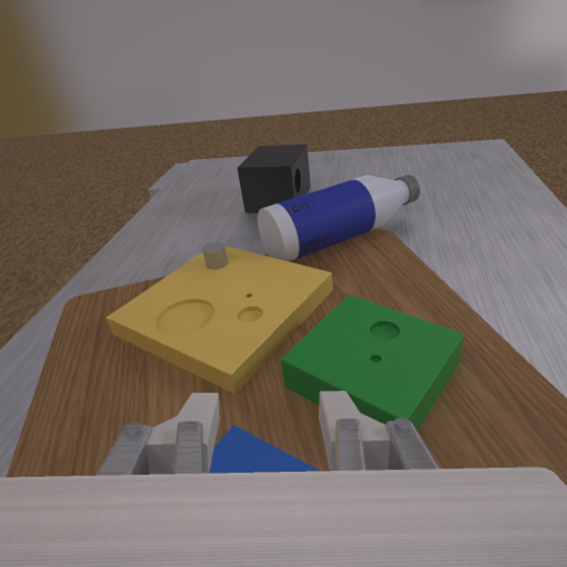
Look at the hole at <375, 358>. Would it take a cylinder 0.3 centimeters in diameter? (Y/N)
Y
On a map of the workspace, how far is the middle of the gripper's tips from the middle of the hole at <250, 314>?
16.8 centimeters
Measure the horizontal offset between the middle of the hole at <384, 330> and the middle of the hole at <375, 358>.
2.8 centimeters
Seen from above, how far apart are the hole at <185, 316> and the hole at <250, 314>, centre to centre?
5.2 centimeters
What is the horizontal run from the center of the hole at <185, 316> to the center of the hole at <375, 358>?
15.3 centimeters
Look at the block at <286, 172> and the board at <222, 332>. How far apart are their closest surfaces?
11.0 centimeters
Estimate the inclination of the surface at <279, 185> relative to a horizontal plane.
90°
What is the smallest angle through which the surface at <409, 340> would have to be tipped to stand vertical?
90°
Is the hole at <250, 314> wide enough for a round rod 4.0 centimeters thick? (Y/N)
N
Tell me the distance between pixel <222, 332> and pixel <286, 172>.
24.4 centimeters
